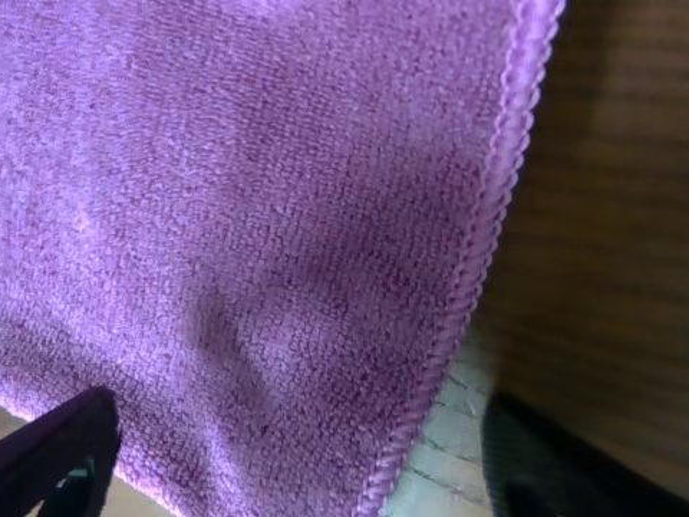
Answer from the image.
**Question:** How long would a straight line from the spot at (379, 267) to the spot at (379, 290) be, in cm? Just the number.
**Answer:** 0.5

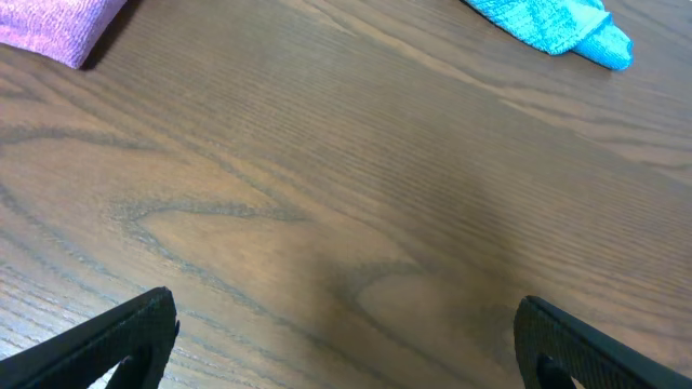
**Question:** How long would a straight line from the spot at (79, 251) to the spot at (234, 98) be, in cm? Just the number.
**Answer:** 13.8

